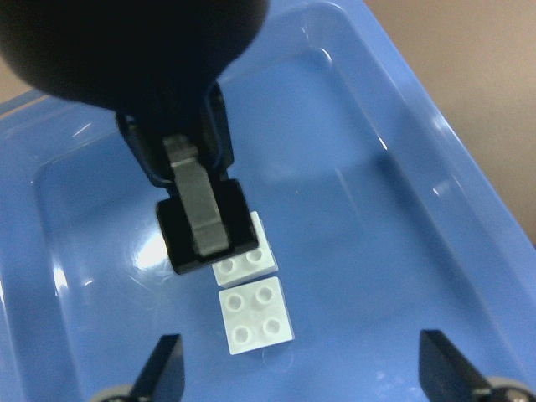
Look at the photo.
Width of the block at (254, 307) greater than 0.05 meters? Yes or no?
no
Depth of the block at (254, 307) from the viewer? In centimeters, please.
about 19.2 centimeters
